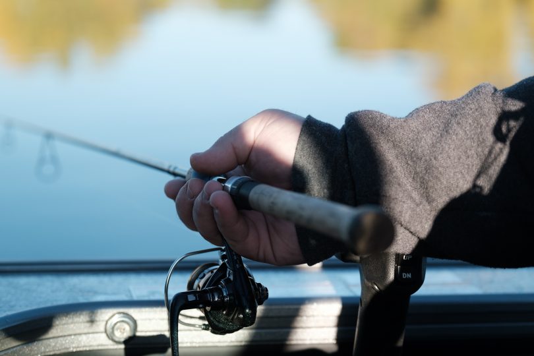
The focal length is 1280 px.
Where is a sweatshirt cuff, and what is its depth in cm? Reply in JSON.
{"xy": [322, 180], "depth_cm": 94.4}
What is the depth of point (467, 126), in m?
0.936
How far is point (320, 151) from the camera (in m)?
0.950
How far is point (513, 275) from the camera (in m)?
1.277
